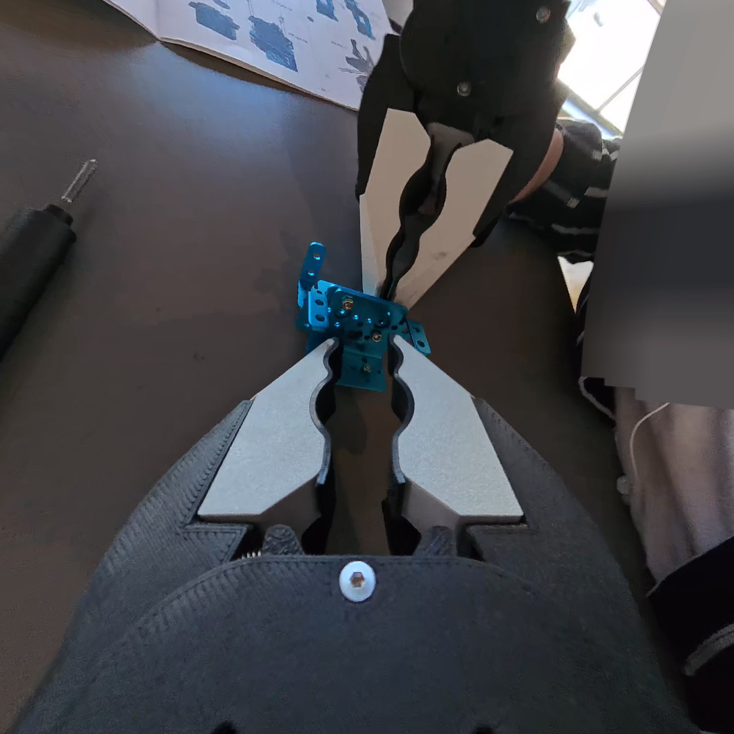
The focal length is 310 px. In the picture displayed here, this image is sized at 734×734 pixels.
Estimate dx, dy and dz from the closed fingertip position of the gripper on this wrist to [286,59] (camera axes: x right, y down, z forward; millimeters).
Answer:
(-59, -213, 75)

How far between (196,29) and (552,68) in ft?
0.705

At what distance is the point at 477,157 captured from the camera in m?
0.144

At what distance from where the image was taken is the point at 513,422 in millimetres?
209

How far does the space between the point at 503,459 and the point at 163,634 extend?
72 millimetres

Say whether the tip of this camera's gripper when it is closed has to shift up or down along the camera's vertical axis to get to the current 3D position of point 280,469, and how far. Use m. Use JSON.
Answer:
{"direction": "down", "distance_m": 0.039}

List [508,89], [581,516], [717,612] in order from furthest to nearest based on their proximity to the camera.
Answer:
[717,612] > [508,89] > [581,516]

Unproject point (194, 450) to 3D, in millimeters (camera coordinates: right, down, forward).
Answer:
(-44, 21, 78)

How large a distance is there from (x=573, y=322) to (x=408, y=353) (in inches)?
9.78

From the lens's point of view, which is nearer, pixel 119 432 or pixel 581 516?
pixel 581 516

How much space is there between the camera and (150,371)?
0.126 meters

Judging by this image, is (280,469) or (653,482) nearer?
(280,469)

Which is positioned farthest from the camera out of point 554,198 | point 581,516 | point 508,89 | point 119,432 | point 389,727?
point 554,198

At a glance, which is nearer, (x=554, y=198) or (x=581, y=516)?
(x=581, y=516)

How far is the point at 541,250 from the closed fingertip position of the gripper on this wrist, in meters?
0.254

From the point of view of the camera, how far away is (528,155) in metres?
0.141

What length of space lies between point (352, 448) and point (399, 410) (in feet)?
0.173

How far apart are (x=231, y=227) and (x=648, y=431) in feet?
0.978

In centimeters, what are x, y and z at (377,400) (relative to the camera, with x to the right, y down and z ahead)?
(0.6, 1.8, 16.8)

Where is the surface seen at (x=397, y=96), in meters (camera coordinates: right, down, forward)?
(0.014, -0.128, 0.146)

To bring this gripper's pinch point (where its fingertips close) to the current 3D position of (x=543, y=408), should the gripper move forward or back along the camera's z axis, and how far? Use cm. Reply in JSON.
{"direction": "forward", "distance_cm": 7.5}

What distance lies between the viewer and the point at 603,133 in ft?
11.257

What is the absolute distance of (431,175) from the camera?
0.578 feet

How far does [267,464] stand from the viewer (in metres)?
0.075

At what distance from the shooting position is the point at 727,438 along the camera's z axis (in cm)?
17.2

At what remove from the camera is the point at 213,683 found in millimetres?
40

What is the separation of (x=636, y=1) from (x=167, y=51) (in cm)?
436.1
